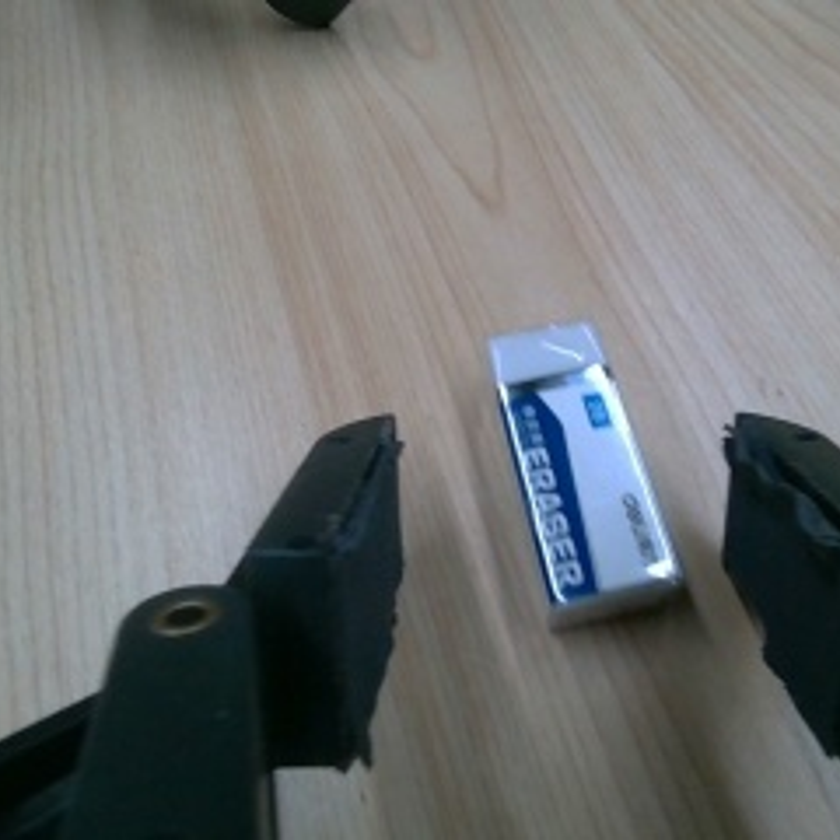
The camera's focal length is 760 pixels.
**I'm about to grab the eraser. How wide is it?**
17mm

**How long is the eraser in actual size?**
44mm

